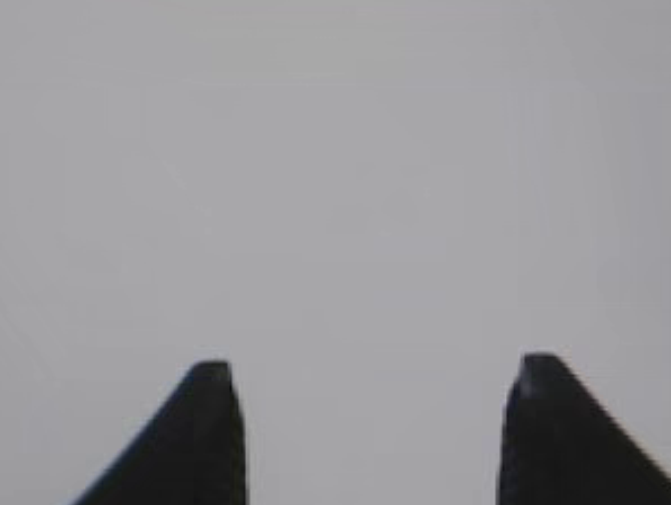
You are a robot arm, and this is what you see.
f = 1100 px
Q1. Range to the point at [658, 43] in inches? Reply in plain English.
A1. The depth is 17.2 inches.

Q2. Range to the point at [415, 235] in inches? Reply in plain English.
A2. The depth is 15.5 inches.

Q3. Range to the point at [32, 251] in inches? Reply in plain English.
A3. The depth is 15.5 inches.

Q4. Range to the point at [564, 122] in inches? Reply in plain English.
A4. The depth is 16.4 inches.

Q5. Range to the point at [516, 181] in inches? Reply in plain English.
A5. The depth is 15.9 inches.

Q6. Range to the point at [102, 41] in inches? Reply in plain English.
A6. The depth is 17.5 inches.

